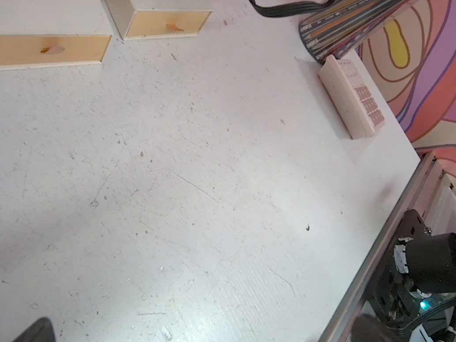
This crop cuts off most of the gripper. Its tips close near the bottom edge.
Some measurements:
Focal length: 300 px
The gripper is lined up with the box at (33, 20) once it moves eleven centimetres left and eight centimetres up.
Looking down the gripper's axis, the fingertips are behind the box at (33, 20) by sixteen centimetres.
